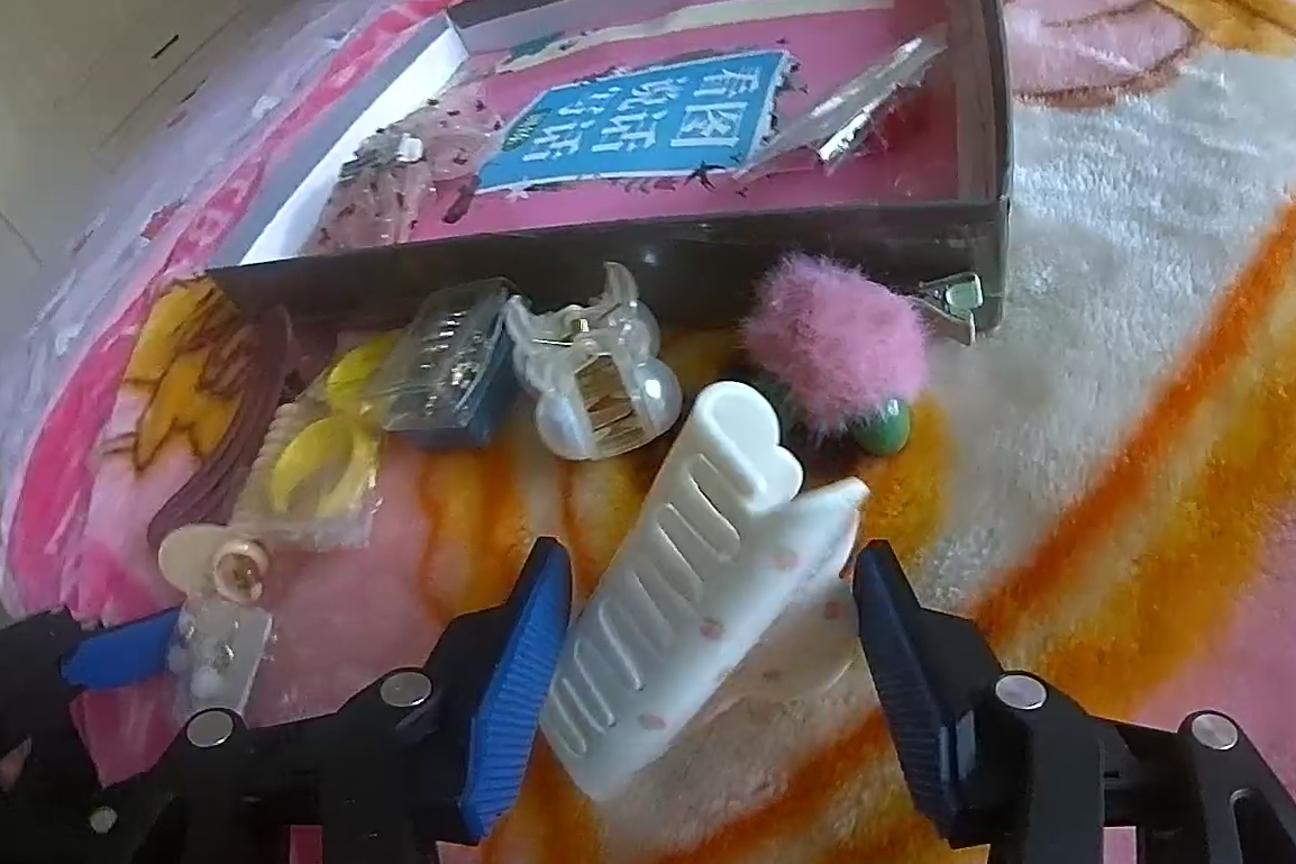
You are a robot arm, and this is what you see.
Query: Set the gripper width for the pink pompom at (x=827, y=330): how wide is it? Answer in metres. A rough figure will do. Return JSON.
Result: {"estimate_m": 0.04}
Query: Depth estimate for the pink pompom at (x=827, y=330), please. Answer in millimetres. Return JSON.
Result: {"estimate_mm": 134}
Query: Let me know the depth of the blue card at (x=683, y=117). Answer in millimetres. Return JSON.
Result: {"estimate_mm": 243}
